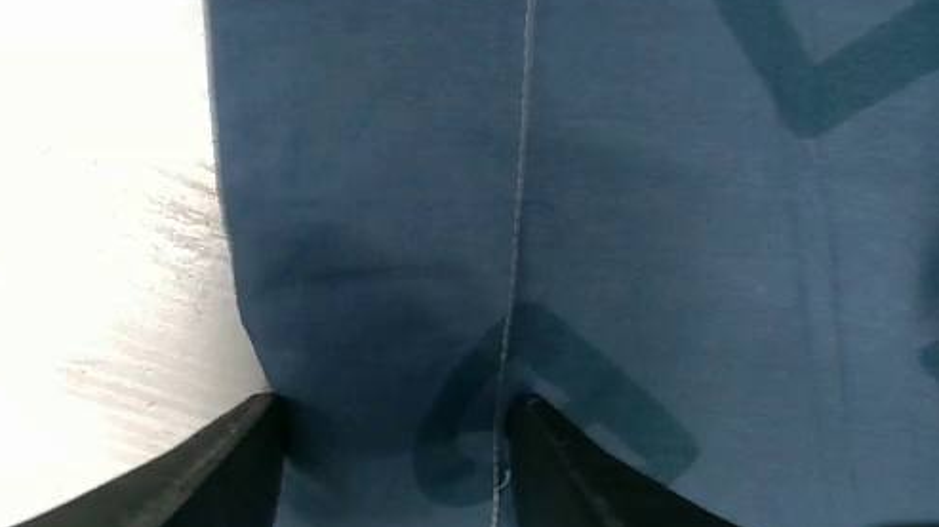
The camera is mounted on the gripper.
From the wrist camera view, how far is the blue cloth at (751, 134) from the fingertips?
about 8.2 cm
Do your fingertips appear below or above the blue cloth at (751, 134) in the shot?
below
